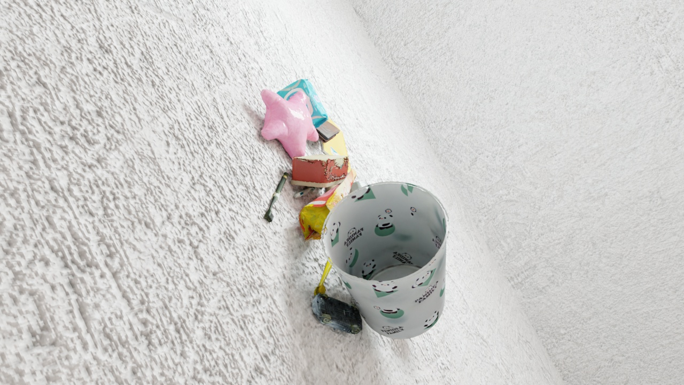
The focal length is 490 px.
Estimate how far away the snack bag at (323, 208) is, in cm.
105.1
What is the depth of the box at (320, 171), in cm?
111.6
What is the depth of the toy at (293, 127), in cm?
111.9
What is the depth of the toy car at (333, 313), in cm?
91.3
